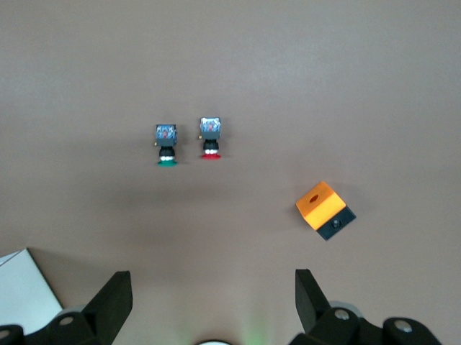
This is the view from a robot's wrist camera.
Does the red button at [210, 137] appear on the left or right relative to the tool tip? Left, judging by the image.
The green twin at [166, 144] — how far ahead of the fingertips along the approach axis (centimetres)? Approx. 36.2 cm.
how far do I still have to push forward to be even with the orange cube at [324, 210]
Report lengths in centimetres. Approx. 32.3 cm.
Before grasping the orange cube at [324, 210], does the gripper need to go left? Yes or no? no
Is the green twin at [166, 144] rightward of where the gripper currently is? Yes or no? no
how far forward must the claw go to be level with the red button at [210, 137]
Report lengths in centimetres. About 35.7 cm.
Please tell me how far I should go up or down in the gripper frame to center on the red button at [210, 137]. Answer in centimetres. The up/down offset of the red button at [210, 137] from the tool axis, in the end effector's frame, is 8.5 cm up.
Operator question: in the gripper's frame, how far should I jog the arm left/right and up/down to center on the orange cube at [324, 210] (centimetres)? It's 17.7 cm to the right and 4.3 cm down.
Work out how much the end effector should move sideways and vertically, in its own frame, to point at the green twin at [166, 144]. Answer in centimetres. The in-plane displacement from the gripper axis to the green twin at [166, 144] amounts to 10.6 cm to the left and 7.3 cm up.
